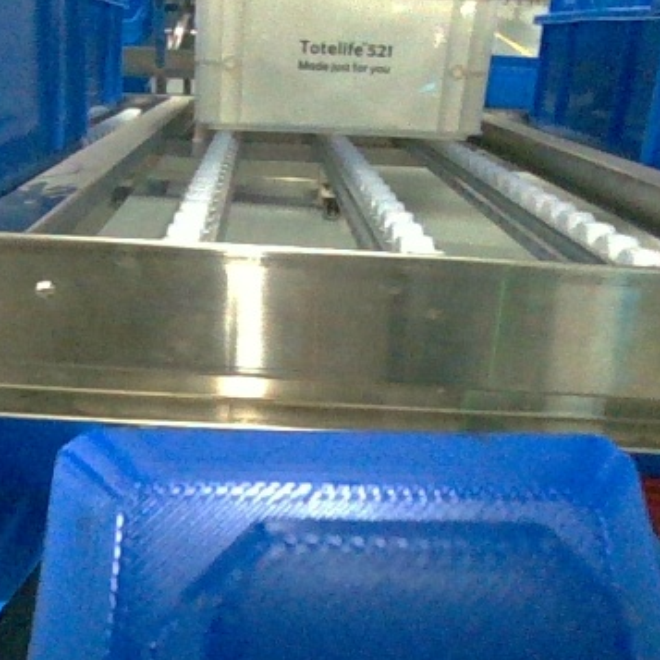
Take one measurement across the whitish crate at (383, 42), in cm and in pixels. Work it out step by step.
Real size ~ 36.2 cm
Endpoints: (198, 35), (490, 47)
Apparent size = sqrt((490 - 198)**2 + (47 - 35)**2) = 292 px
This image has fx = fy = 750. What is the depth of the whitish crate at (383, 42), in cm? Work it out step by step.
Distance = focal length * real size / apparent size = 750 * 36.2 / 292 = 93.0 cm
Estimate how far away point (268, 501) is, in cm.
7.5
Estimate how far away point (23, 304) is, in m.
0.358
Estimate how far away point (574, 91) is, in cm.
103.3
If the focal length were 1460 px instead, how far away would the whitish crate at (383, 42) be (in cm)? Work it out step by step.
Distance = focal length * real size / apparent size = 1460 * 36.2 / 292 = 181.0 cm
